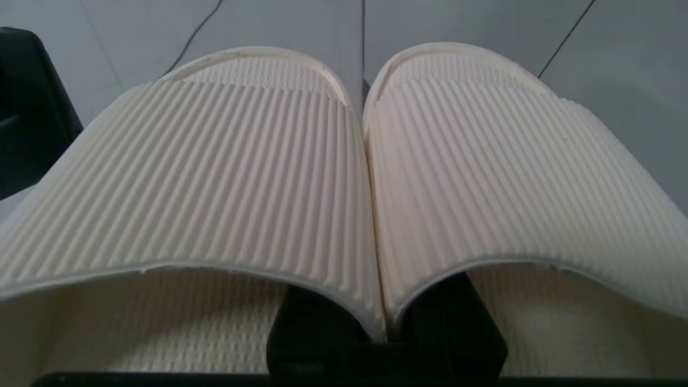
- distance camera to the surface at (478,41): 34 cm
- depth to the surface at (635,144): 25 cm
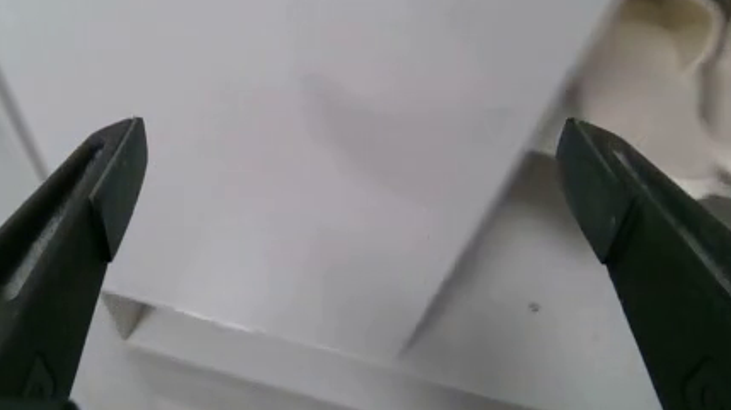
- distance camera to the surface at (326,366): 63 cm
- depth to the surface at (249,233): 37 cm
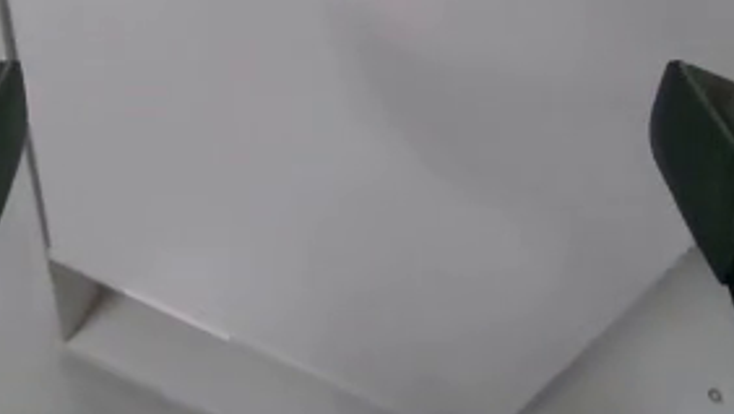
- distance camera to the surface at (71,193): 43 cm
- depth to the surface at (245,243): 41 cm
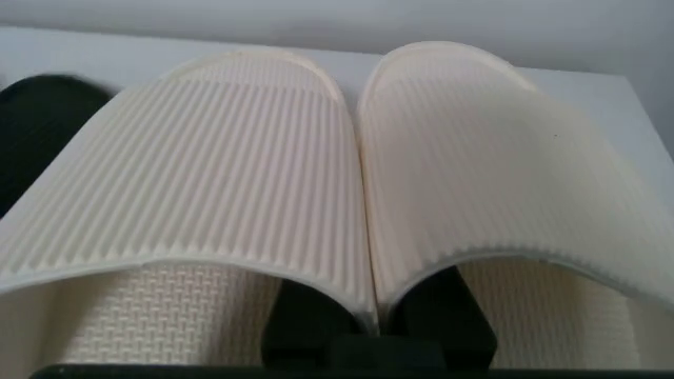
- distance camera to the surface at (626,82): 30 cm
